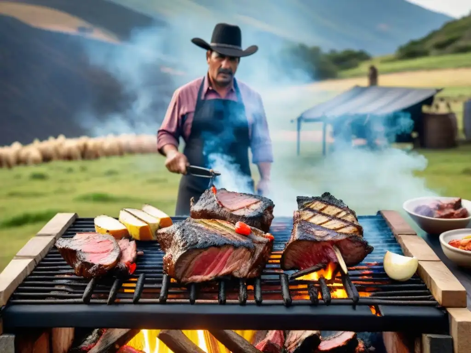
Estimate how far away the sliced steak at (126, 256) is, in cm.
303.9
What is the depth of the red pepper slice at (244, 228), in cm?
293.4
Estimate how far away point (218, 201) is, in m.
3.545
